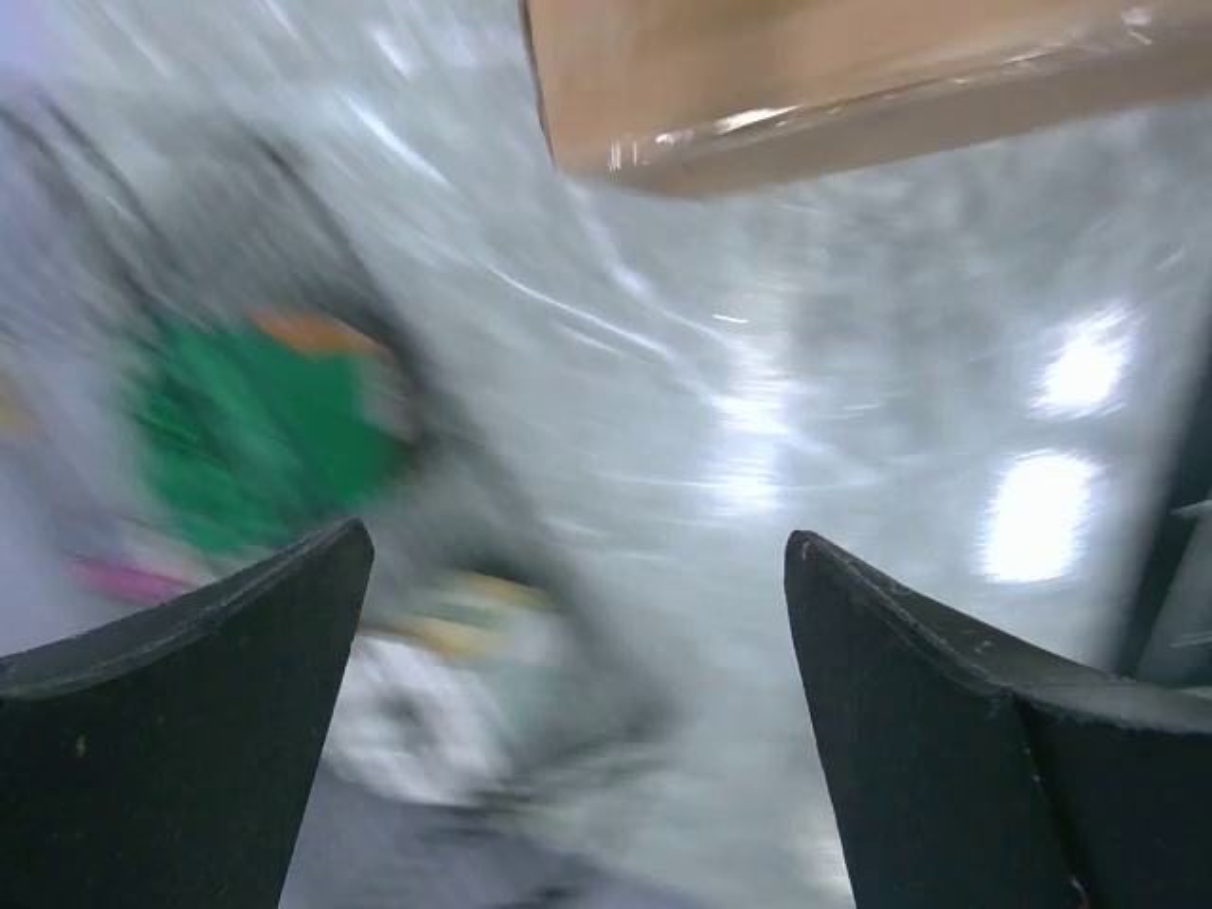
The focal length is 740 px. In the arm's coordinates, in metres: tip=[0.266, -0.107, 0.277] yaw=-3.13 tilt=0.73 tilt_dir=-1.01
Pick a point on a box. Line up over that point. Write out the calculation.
Box: pixel (667, 95)
Spot straight below the gripper: (819, 368)
Error right in the image ≈ -0.013 m
Error up in the image ≈ 0.098 m
Image right, in the arm's axes = (cos(yaw), sin(yaw)) = (cos(-3.13), sin(-3.13)) = (-1.000, -0.012)
Image up, in the arm's axes = (-sin(yaw), cos(yaw)) = (0.012, -1.000)
Move = error right · image right + error up · image up = -0.013 · (-1.000, -0.012) + 0.098 · (0.012, -1.000) = (0.014, -0.098) m
New position = tip + move = (0.266, -0.107) + (0.014, -0.098) = (0.280, -0.205) m
Distance to move = √(0.014² + (-0.098)²) = 0.099 m
Lined up before the move (within 0.02 m)? 0.099 ≥ 0.02, so no
